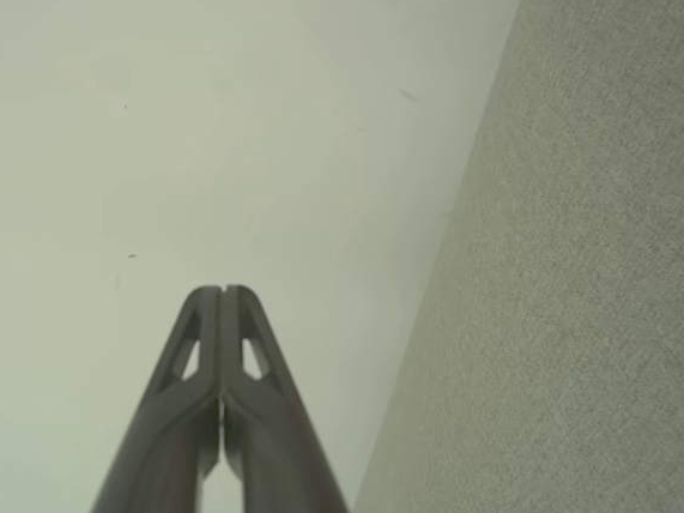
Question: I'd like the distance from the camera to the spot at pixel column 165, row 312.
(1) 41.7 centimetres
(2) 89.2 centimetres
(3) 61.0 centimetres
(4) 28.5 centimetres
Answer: 3

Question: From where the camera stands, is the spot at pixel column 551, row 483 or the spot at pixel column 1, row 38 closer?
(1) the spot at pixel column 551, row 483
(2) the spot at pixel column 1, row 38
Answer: 1

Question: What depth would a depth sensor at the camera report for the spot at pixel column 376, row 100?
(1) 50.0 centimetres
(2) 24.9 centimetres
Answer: 1

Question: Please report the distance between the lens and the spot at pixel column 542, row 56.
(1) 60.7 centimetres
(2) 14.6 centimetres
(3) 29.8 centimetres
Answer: 3

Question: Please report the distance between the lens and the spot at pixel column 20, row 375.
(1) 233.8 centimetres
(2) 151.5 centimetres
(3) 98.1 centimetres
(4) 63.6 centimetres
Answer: 4

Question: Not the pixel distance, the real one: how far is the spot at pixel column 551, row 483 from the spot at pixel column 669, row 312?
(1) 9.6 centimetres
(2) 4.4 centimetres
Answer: 1

